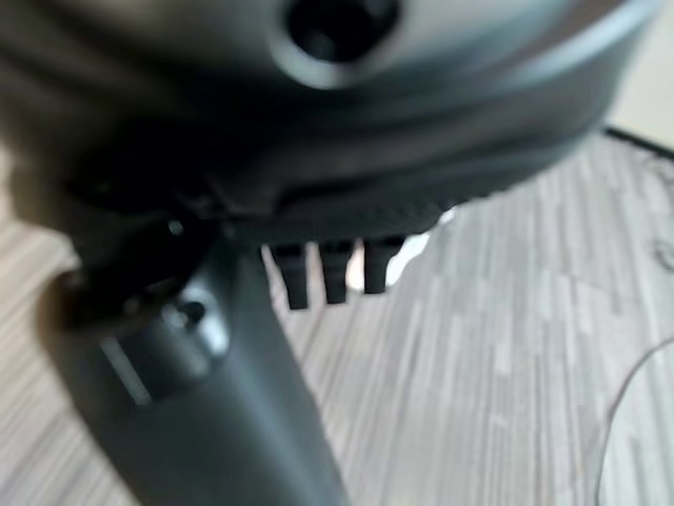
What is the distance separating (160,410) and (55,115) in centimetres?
4.8

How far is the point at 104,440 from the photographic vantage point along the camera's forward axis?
5.4cm

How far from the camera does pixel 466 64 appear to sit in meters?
0.043

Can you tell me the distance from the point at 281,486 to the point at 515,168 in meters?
0.080

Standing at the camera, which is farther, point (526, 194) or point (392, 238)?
point (526, 194)

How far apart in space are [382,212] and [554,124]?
31 mm

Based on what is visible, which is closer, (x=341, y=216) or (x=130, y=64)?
(x=130, y=64)

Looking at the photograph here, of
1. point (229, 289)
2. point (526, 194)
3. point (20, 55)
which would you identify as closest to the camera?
point (20, 55)

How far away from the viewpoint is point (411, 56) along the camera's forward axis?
0.138ft

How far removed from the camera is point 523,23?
4.0 centimetres

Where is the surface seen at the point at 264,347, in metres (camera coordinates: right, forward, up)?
(-0.015, 0.067, -0.018)

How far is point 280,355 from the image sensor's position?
0.237 feet

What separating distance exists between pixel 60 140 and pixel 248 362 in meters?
0.046

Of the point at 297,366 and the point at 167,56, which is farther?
the point at 297,366

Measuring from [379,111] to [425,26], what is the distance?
0.011 meters

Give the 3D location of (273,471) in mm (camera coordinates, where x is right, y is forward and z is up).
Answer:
(-14, 69, -45)

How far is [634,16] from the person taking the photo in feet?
0.141

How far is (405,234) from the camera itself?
77 mm

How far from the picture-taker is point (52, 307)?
0.050 m

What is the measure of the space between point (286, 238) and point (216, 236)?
1.4 centimetres

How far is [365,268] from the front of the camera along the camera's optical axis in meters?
0.121

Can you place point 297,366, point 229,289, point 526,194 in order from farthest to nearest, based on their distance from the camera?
point 526,194, point 297,366, point 229,289

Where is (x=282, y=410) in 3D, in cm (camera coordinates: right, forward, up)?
(-1.2, 6.9, -3.2)
